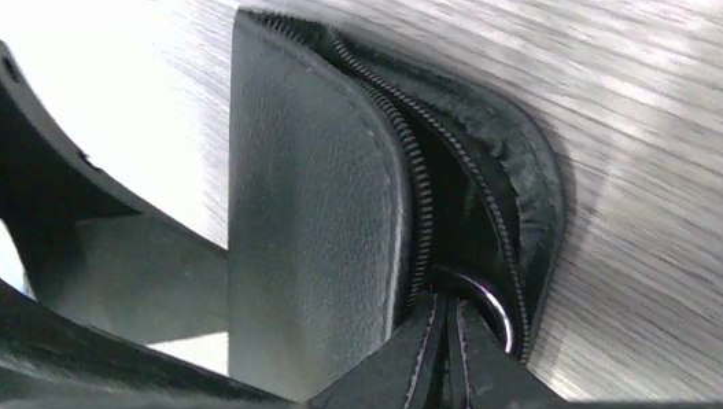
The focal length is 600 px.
- straight-line distance the spot at [155, 172] to the spot at [698, 336] (meters): 0.243
- measured depth of the spot at [698, 336] (meters): 0.109
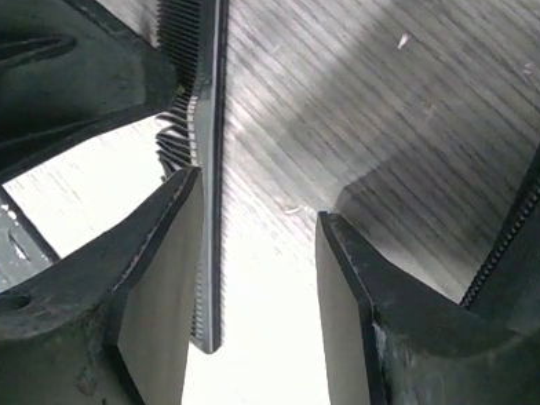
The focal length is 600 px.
- straight-line distance the spot at [492, 266] to the spot at [84, 309] (meters): 0.081
- measured depth of the spot at [241, 358] (meters): 0.202
